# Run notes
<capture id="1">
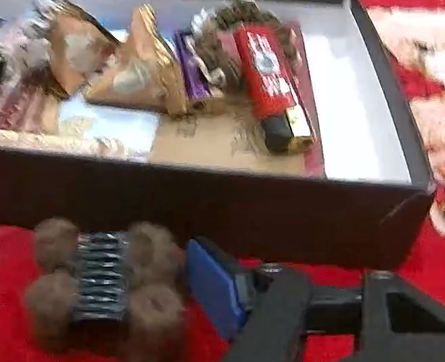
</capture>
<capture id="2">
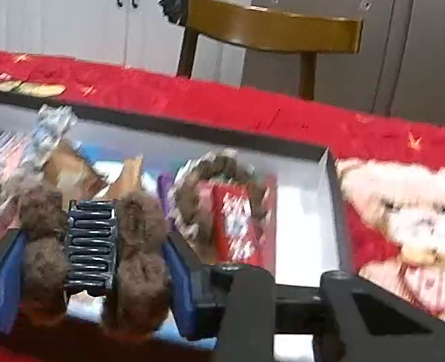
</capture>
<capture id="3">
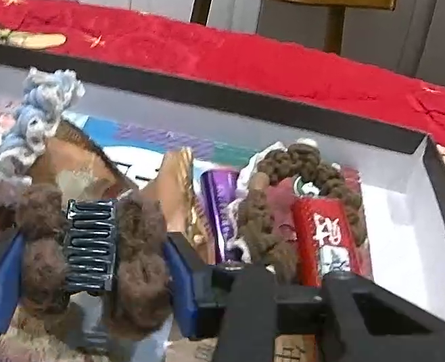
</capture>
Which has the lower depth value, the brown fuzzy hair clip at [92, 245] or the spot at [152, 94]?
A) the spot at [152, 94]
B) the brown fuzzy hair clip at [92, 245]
B)
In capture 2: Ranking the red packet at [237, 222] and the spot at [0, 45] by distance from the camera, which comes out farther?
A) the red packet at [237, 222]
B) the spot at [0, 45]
B)
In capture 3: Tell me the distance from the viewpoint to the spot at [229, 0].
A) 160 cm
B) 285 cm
A)
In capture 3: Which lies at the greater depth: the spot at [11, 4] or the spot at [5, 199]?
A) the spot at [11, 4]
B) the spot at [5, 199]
A)
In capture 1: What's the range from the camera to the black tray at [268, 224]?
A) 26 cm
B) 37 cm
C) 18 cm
C)
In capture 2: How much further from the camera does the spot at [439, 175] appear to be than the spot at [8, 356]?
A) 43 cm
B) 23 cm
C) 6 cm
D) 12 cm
B)
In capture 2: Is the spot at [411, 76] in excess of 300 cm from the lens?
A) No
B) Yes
A)
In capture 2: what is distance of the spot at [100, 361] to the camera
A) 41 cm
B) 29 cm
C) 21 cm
C)
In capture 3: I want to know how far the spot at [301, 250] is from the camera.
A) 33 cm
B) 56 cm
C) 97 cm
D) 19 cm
D)
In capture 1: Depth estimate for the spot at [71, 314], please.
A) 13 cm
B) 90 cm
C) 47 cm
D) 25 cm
A)
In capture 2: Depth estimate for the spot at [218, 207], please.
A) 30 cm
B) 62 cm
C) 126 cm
A)
